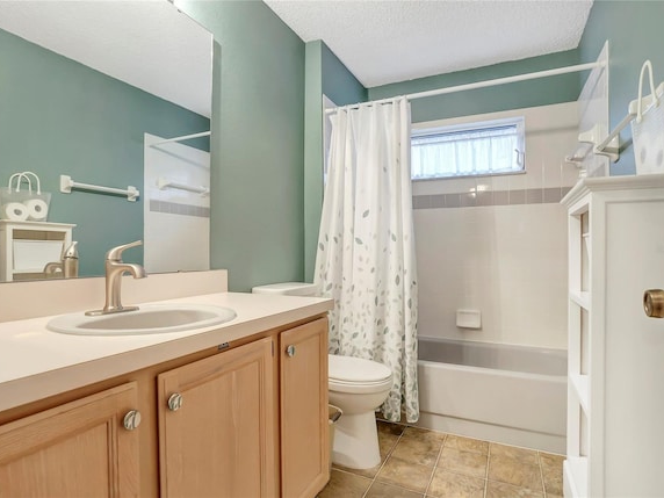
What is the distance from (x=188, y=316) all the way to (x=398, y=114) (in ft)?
5.58

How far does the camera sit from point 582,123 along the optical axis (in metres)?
2.46

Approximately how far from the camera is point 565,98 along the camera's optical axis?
2.63m

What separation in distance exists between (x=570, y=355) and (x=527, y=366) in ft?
4.11

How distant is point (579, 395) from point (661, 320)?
1.36ft

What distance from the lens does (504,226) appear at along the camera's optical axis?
277cm

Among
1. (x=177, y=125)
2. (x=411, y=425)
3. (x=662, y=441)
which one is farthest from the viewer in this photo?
(x=411, y=425)

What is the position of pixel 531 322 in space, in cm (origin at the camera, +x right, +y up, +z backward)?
(141, -52, -269)

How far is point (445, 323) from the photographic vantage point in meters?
2.92

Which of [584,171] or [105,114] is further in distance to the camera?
[584,171]

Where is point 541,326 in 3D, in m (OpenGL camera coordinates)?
(1.47, -0.55, -2.66)

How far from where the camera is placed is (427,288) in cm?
298

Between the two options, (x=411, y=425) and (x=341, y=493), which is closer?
(x=341, y=493)

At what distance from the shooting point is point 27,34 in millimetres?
1042

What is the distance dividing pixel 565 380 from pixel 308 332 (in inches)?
56.8

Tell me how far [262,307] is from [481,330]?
2090mm

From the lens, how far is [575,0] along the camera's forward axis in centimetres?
207

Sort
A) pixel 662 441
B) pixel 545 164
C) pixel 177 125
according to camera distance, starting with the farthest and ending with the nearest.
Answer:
pixel 545 164, pixel 177 125, pixel 662 441

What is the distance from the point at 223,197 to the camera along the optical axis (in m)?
1.77

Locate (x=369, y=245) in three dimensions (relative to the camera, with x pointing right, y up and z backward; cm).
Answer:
(22, 2, -226)

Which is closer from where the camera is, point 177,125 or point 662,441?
point 662,441

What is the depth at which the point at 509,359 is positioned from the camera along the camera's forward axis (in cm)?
271

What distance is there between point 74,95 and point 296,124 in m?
1.42
